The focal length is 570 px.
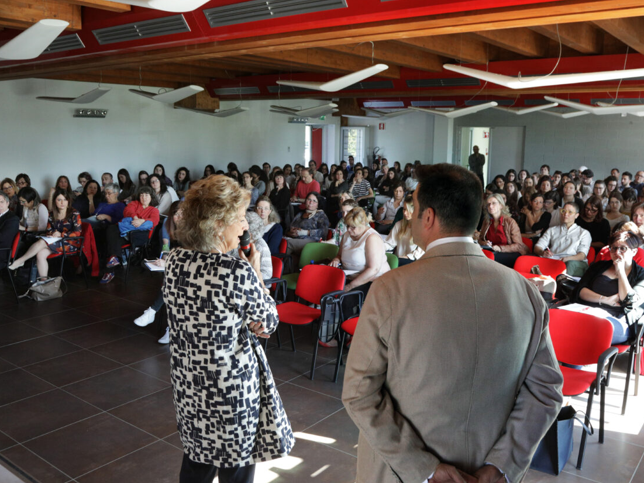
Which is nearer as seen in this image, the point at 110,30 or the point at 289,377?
the point at 289,377

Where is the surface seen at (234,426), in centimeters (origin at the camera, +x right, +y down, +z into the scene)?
(-32, 68, 209)

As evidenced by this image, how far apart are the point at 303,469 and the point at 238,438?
1196mm

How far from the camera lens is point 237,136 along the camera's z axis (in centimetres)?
1526

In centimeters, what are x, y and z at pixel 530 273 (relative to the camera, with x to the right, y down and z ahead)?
(187, 29, 509)

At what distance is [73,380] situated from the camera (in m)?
4.33

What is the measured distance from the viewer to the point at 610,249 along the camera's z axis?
13.5 ft

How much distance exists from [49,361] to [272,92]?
816cm

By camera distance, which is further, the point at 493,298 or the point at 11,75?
the point at 11,75

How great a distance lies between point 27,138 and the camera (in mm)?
11180

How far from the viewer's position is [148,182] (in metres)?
10.0

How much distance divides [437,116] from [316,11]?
49.0 feet

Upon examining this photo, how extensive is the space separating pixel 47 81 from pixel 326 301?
9661 millimetres

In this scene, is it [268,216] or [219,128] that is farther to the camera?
[219,128]

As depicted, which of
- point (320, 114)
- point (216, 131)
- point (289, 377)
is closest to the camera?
point (289, 377)

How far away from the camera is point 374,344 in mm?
1447

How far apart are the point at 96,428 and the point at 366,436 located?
2.70 m

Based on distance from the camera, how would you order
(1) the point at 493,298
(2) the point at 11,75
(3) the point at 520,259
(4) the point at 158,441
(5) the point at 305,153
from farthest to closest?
(5) the point at 305,153 → (2) the point at 11,75 → (3) the point at 520,259 → (4) the point at 158,441 → (1) the point at 493,298

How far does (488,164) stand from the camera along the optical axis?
18765mm

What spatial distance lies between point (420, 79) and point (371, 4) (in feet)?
19.4

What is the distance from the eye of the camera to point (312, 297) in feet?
15.6

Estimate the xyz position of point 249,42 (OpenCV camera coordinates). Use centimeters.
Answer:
(-65, -179, 509)

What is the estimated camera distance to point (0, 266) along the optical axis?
20.8 feet
